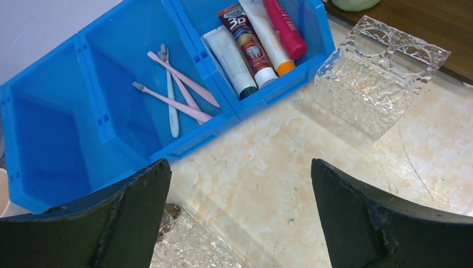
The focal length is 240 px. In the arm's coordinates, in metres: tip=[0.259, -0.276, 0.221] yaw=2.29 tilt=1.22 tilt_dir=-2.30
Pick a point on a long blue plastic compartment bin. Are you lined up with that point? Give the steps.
Long blue plastic compartment bin: at (111, 67)
Going straight down, the gripper lands at: (285, 194)
Offset right in the image ≈ -0.258 m
Offset up in the image ≈ 0.198 m
Image right, in the arm's axes = (cos(yaw), sin(yaw)) = (cos(2.29), sin(2.29)) = (-0.659, 0.752)
Image up, in the arm's axes = (-sin(yaw), cos(yaw)) = (-0.752, -0.659)
Move = offset right * image right + offset up * image up = -0.258 * (-0.659, 0.752) + 0.198 * (-0.752, -0.659) = (0.021, -0.324) m
Goal = tip + move = (0.259, -0.276) + (0.021, -0.324) = (0.280, -0.600) m
Length of the move = sqrt(0.021^2 + (-0.324)^2) = 0.325 m
Lined up (within 0.02 m)? 0.325 >= 0.02, so no
